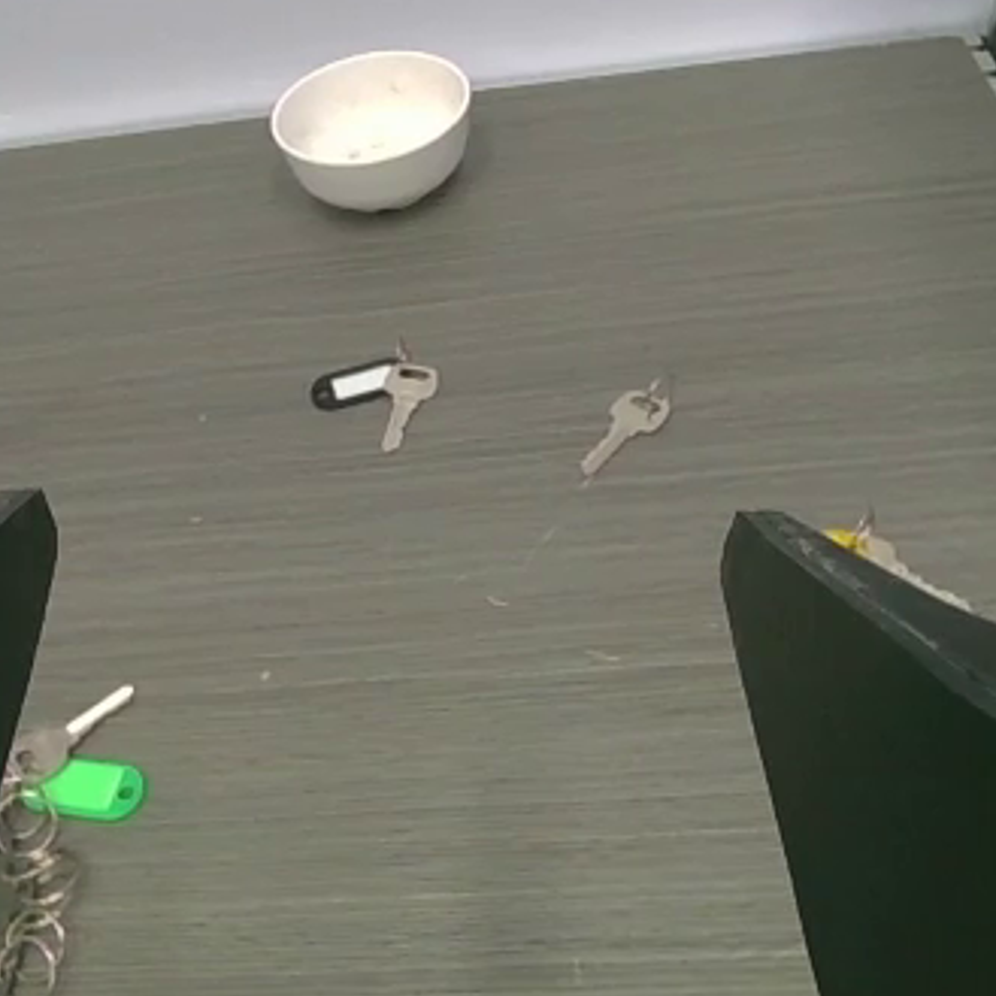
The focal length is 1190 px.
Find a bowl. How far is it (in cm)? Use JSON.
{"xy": [373, 131], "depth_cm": 67.7}
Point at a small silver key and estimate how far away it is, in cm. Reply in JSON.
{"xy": [413, 382], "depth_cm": 55.8}
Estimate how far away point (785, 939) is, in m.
0.364
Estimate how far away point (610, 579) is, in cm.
46.6
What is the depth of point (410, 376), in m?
0.562
